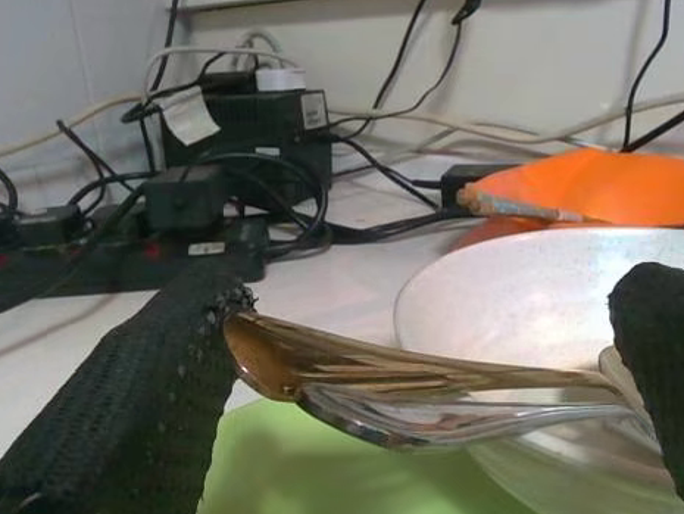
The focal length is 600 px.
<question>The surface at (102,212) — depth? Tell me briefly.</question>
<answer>I'd say 18.0 in.</answer>
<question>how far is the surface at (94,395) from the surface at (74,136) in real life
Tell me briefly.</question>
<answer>I get 22.3 in.</answer>
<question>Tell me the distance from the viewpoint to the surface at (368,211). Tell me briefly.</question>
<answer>The surface at (368,211) sits about 22.2 in away.</answer>
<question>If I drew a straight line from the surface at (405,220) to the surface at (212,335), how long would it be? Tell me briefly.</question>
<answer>The distance is about 16.2 in.</answer>
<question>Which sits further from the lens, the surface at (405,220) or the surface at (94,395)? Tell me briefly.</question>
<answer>The surface at (405,220) is deeper.</answer>
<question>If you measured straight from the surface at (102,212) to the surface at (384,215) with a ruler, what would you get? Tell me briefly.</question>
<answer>Looks like 9.3 in.</answer>
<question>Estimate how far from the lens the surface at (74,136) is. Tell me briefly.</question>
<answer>It's 22.4 in away.</answer>
